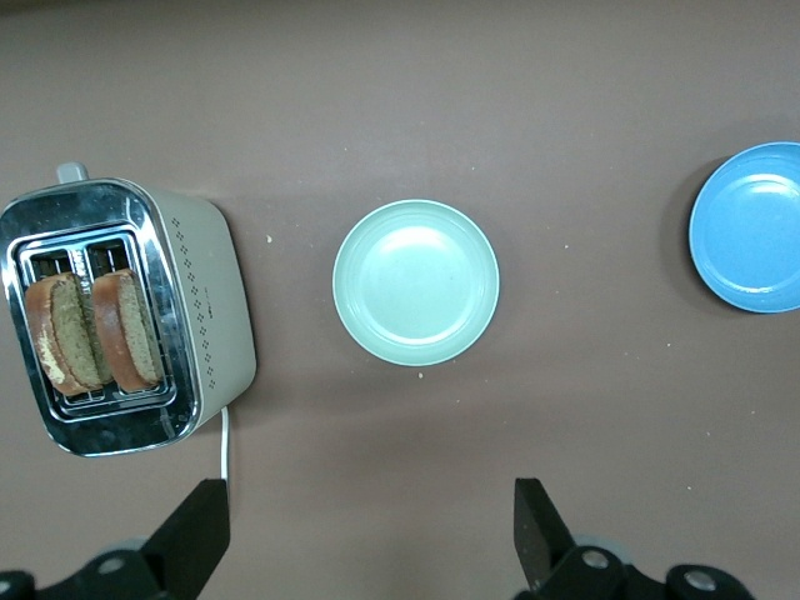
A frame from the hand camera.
To move the top bread slice at 126,334 onto the spot where the toaster at 90,228 is, which way and how far in camera left/right, up/down and forward/back? Answer in cm.
=> Left by 4.2 cm; up by 9.1 cm; forward by 1.7 cm.
Would a person carrying the toaster over to the blue plate at 745,215 have to move it toward the right or the left side of the photo?
=> Right.
Using the blue plate at 745,215 as the origin, is the top bread slice up or down along the image's vertical axis?
=> Down.
